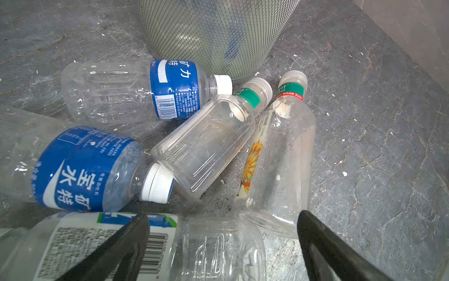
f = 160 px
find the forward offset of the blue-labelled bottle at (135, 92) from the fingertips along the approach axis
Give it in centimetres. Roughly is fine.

Approximately 9 cm.

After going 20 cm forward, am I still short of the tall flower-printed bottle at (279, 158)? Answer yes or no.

No.

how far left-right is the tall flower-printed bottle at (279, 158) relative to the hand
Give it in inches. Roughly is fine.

Right: 2 in.

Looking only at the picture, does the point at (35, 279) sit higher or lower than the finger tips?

Lower.

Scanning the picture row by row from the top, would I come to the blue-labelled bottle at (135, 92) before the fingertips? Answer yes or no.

Yes.

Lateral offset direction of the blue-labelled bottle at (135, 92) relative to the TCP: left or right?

Left.

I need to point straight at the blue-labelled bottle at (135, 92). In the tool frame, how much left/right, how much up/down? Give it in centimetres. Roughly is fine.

Left: 8 cm, up: 5 cm.

